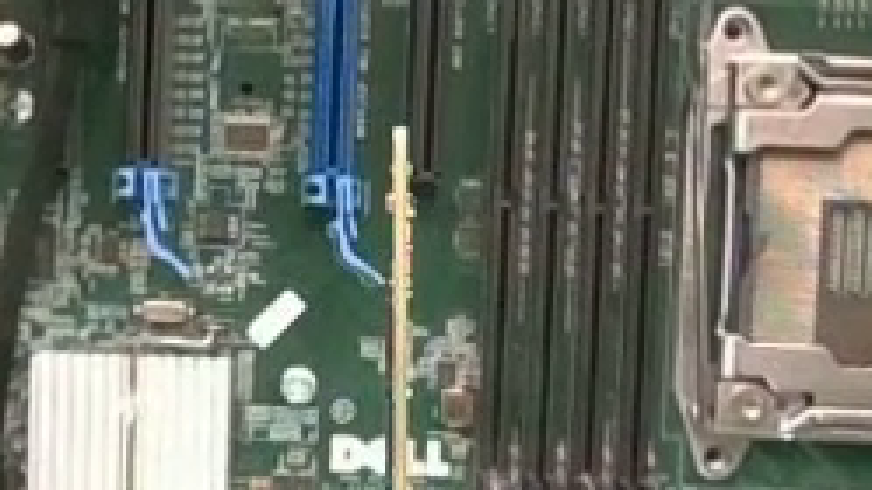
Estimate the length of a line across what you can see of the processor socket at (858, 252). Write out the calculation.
Physical size ≈ 8.4 cm
Edges: (851, 441), (867, 56)
Size in the image = √((867 − 851)² + (441 − 56)²) = 385 px
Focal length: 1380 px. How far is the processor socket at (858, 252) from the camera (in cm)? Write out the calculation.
Depth = focal length × physical size / size in the image = 1380 × 8.4 / 385 = 30.1 cm
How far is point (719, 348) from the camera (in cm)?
30.2
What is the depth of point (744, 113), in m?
0.300
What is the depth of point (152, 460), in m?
0.303
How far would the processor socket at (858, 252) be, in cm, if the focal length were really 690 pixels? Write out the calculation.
Depth = focal length × physical size / size in the image = 690 × 8.4 / 385 = 15.1 cm
